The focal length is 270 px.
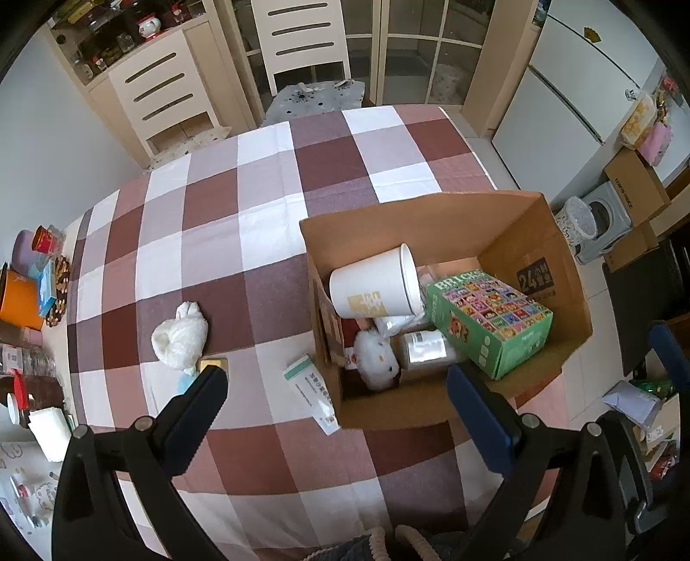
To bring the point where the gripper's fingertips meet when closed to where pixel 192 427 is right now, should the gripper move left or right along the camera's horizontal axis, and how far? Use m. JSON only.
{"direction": "left", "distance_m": 0.053}

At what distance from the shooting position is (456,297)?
24.8 centimetres

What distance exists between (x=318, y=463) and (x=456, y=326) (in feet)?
0.739

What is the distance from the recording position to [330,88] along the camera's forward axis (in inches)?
32.15

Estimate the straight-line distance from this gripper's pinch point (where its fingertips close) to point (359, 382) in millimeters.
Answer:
172

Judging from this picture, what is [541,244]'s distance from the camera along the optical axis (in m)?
0.217

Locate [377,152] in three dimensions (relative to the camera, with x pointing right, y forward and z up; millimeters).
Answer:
(51, 378, 214)

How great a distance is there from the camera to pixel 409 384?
27.3cm

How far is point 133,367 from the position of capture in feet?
0.955

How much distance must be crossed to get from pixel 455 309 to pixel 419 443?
0.169 metres

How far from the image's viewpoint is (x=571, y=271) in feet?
0.593

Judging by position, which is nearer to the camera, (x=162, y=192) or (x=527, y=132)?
(x=162, y=192)

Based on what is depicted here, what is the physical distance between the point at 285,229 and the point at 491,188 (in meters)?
0.325

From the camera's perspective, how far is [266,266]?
12.99 inches

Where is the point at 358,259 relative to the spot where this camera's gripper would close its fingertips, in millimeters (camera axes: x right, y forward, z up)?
(14, 131, 63)

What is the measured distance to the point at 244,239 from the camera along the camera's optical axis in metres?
0.340

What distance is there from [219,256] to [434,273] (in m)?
0.290

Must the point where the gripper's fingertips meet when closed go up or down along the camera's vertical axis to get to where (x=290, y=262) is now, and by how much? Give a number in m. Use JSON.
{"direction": "up", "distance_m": 0.067}

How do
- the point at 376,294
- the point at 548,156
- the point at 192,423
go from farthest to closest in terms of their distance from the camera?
the point at 548,156
the point at 376,294
the point at 192,423

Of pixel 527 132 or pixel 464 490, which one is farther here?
pixel 527 132

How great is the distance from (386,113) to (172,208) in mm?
407

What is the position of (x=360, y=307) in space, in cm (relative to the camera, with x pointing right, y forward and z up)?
(1.4, 24.9, -1.8)

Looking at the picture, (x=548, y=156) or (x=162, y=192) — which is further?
(x=548, y=156)

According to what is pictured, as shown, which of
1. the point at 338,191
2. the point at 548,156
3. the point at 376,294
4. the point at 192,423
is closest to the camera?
the point at 192,423

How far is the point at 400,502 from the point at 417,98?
5.882 feet

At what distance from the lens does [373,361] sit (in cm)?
27.3

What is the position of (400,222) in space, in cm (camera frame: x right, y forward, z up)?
(4.7, 21.6, 5.5)
